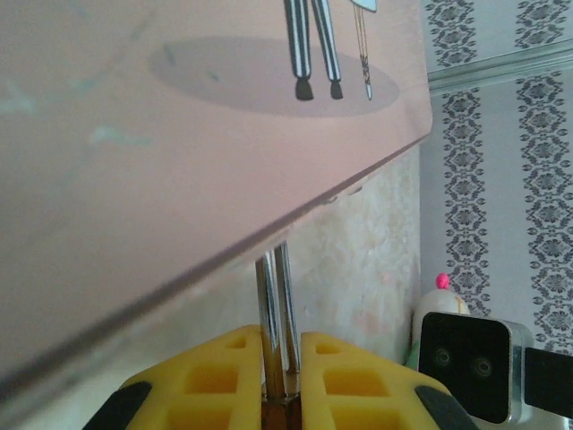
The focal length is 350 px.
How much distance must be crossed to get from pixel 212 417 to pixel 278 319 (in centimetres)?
3.1

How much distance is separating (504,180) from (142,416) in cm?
75.4

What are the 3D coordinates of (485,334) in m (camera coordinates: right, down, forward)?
(0.089, 0.051, 0.151)

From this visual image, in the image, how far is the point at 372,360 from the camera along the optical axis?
0.238 ft

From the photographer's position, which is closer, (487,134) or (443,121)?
(487,134)

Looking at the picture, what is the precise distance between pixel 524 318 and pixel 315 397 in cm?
68.1

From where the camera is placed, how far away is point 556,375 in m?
0.139

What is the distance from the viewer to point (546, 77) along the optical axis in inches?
26.03

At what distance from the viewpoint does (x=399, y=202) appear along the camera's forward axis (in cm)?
50.6

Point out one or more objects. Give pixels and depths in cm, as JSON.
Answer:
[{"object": "shackle", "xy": [273, 296], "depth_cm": 8.6}]

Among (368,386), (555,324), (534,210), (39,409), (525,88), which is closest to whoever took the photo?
(368,386)

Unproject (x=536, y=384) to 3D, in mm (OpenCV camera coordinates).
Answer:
(104, 67, 141)

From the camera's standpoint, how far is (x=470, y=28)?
24.61 inches

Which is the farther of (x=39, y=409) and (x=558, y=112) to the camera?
(x=558, y=112)

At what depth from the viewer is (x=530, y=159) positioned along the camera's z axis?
2.111ft

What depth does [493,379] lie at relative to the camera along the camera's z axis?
0.481 ft

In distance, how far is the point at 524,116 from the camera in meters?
0.665

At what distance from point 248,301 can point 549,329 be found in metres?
0.615
